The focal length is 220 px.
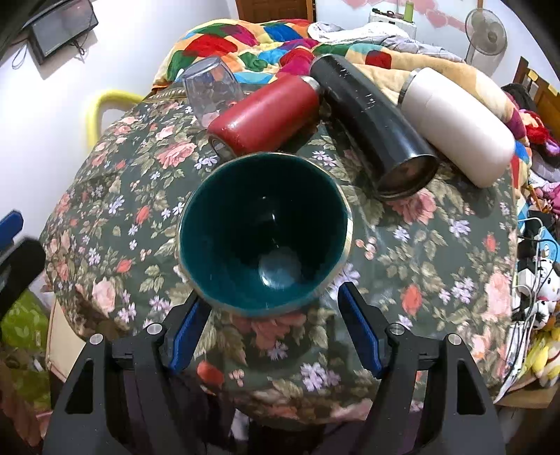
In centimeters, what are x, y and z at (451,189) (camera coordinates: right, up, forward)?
(18.6, 4.4, 16.6)

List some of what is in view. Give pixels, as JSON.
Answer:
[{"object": "green cup", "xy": [264, 233]}]

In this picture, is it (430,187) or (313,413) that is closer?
(313,413)

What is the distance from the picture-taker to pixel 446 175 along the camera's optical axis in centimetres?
17.3

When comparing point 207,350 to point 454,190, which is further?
point 454,190

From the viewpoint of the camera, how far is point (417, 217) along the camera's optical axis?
161 mm

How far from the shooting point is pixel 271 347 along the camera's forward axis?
5.45 inches

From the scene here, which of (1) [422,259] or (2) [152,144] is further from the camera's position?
(2) [152,144]

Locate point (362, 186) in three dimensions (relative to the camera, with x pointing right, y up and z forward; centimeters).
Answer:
(8.0, 4.1, 18.0)

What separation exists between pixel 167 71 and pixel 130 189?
2.057 ft

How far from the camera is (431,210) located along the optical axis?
0.527 ft

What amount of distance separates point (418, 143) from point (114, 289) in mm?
301

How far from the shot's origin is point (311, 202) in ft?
0.351

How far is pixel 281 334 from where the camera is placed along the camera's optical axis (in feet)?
0.464

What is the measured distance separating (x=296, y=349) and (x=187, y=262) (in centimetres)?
10.2

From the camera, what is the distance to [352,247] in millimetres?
160

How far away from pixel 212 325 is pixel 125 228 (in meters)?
0.153

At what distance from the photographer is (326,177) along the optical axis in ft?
0.284
